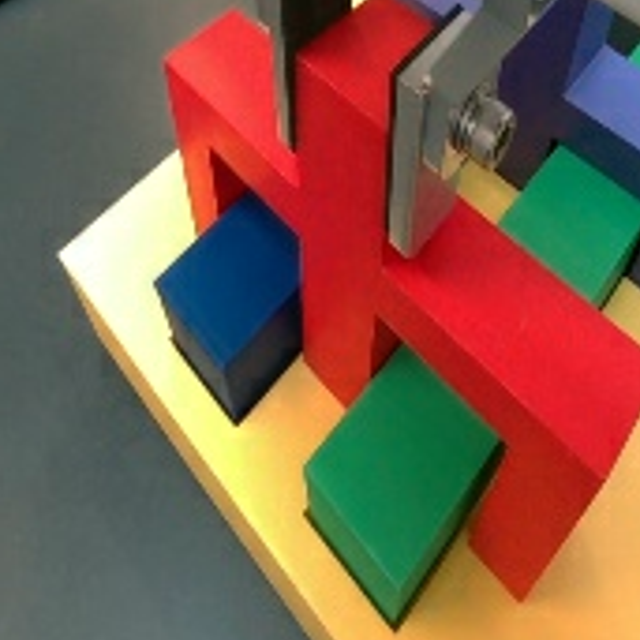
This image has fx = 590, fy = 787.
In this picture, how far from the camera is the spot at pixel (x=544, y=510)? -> Estimated at 14.3 cm.
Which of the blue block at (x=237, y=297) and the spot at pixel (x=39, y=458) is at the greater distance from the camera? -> The spot at pixel (x=39, y=458) is farther.
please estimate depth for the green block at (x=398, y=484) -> 16.6 cm or so.
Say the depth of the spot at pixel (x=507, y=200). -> Roughly 24.3 cm.
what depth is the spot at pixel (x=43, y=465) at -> Maybe 26.2 cm.
